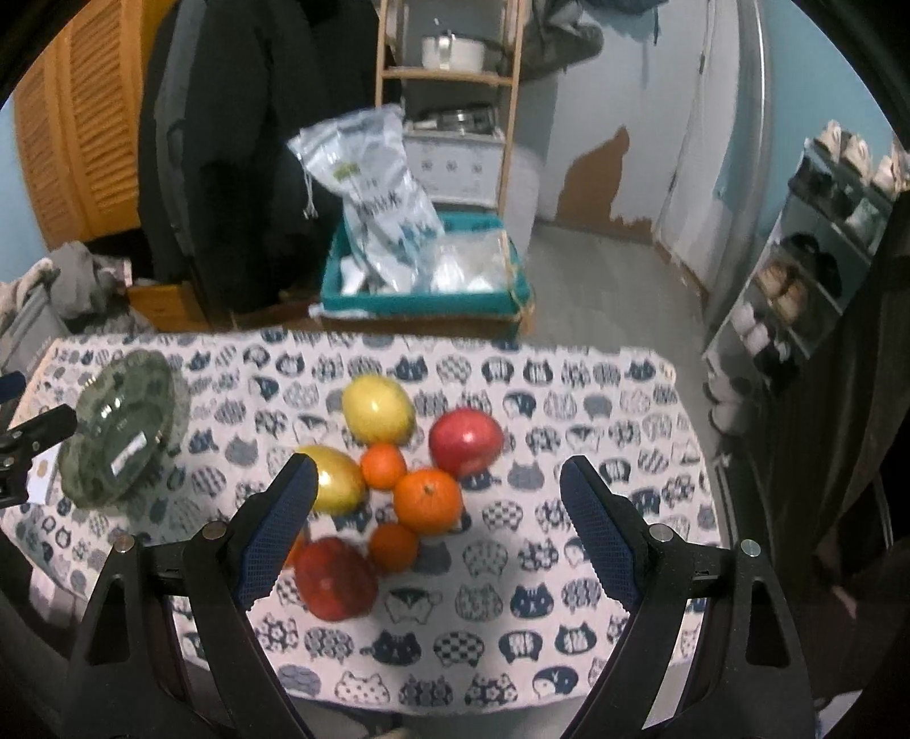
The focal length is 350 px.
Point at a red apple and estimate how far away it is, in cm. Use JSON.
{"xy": [466, 440], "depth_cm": 30.8}
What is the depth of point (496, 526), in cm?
31.7
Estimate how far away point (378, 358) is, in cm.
42.4
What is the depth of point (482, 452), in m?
0.310
